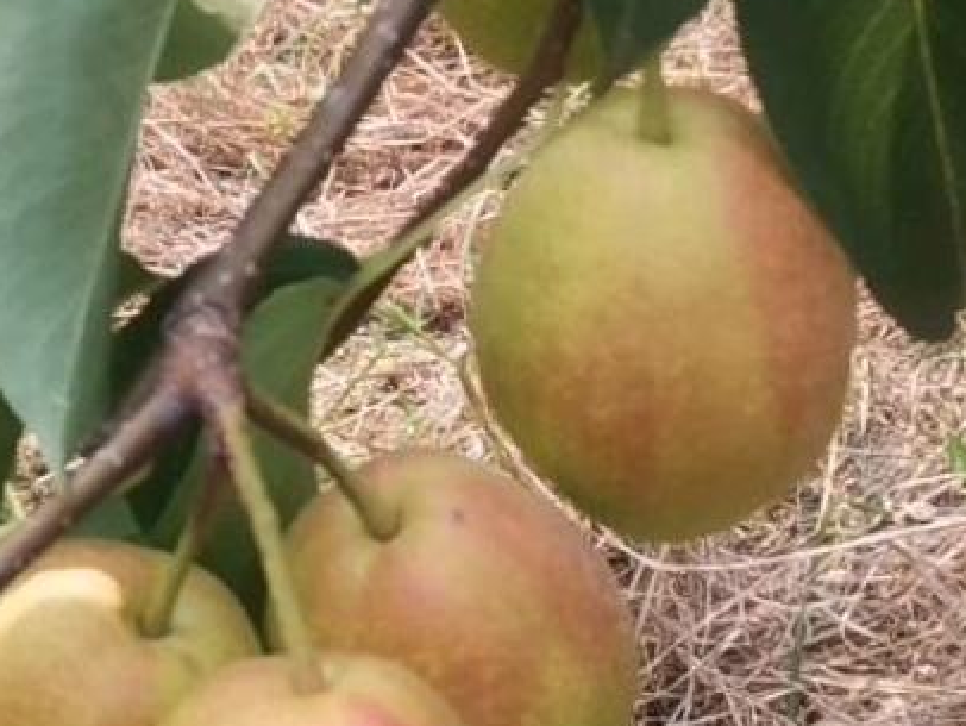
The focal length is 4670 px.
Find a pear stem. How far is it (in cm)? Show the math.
Pixel: (267, 536)
Opposite edges: (222, 393), (310, 686)
Size in pixels = √((310 - 222)² + (686 - 393)²) = 306 px
Real size ≈ 4.1 cm
Distance = focal length · real size / size in pixels = 4670 · 4.1 / 306 = 62.6 cm
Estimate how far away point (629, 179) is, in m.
0.703
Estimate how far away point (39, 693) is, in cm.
65.2
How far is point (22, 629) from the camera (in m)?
0.655
